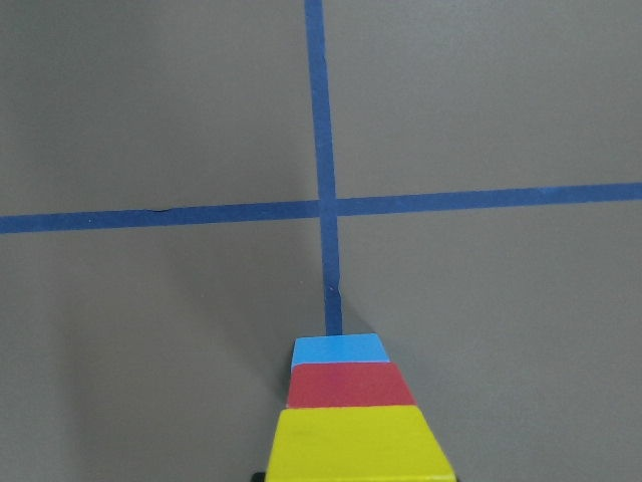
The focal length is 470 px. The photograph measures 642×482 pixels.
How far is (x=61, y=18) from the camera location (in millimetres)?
259

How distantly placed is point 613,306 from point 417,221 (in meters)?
0.126

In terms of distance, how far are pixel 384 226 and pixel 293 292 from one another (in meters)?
0.066

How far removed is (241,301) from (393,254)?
93mm

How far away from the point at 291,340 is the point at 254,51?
167 mm

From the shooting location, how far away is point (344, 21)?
0.259m

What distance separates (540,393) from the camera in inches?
10.89

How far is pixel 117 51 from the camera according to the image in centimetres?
26.1

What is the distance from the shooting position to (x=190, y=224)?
269 mm

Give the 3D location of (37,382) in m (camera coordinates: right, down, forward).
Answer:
(-0.169, 0.083, 0.277)

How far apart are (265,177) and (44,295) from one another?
14.7 centimetres

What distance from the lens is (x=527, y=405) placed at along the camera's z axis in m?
0.277

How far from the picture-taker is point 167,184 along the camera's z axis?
26.7cm

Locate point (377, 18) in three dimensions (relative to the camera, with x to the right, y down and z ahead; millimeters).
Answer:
(32, -125, 259)

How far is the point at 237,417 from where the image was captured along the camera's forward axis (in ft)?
0.914

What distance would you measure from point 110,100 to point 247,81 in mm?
78

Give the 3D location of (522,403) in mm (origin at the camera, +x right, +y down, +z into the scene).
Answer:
(120, 95, 277)

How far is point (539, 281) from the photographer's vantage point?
10.68 inches
